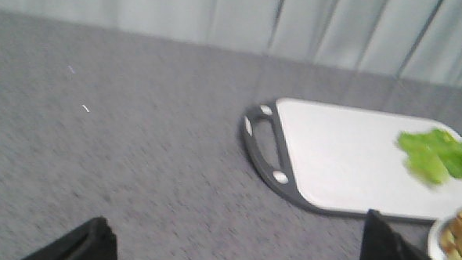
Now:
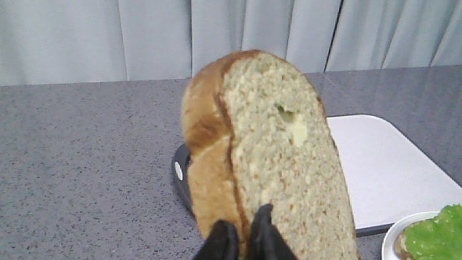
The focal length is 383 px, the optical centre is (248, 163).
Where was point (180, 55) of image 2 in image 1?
[262, 30]
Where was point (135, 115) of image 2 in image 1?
[211, 74]
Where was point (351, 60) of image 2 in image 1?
[428, 72]
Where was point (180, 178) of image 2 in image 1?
[248, 132]
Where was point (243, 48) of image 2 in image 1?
[325, 34]
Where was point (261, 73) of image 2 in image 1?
moved
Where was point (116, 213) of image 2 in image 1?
[183, 149]
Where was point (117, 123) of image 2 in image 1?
[193, 77]
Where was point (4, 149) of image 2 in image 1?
[90, 75]
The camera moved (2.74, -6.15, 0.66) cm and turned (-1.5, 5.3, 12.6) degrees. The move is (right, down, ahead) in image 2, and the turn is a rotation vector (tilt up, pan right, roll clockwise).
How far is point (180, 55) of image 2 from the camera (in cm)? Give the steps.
Same point in image 1: (262, 30)
Lens distortion: small
Without the rotation = (262, 30) rotated by (1.5, -5.3, -12.6) degrees = (196, 22)
Shift in y = 22 - 55 = -33 px
Pixels from centre = 22 - 163 = -141 px
Depth = (focal length * move down - pixels from centre * move ahead) / shift = (383 * (-6.15) - (-141) * 0.66) / (-33) = (-2355.45 - (-93.06)) / (-33) = -2262.39 / (-33) = 68.6 cm
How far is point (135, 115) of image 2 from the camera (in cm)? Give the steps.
Same point in image 1: (211, 74)
Lens distortion: small
Without the rotation = (211, 74) rotated by (1.5, -5.3, -12.6) degrees = (155, 76)
Shift in y = 76 - 115 = -39 px
Pixels from centre = 76 - 163 = -87 px
Depth = (focal length * move down - pixels from centre * move ahead) / shift = (383 * (-6.15) - (-87) * 0.66) / (-39) = (-2355.45 - (-57.42)) / (-39) = -2298.03 / (-39) = 58.9 cm
